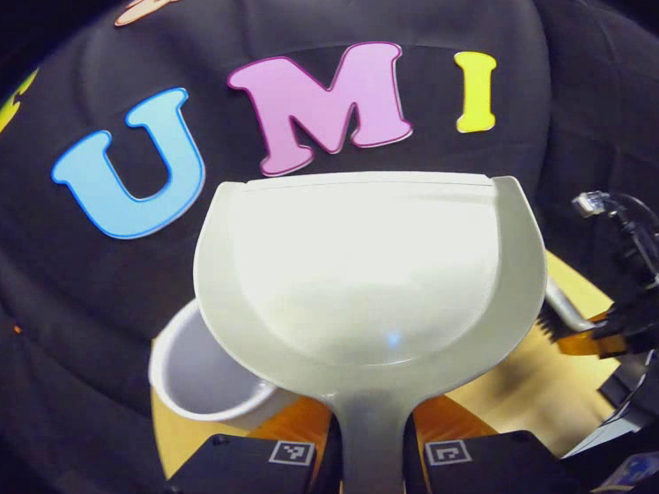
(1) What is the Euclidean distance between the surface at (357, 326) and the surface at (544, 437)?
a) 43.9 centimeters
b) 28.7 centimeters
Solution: b)
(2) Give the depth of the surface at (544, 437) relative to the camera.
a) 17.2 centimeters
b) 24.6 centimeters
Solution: a)
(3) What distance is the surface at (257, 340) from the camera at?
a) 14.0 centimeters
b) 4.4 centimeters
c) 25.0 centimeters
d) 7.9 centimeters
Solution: a)
